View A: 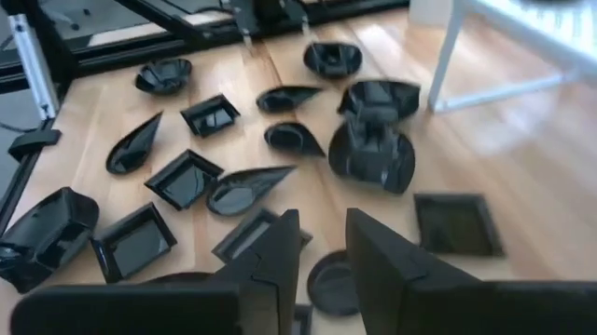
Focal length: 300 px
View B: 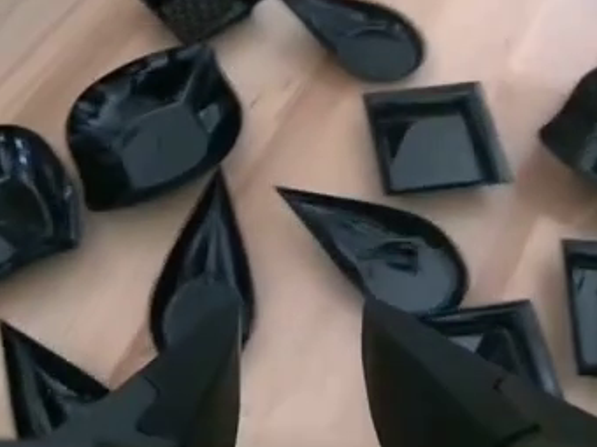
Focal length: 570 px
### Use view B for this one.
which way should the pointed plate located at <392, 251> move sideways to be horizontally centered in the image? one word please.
Left.

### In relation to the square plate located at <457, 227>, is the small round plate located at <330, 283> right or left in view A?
Left.

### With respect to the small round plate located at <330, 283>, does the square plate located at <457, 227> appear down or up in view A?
Up.

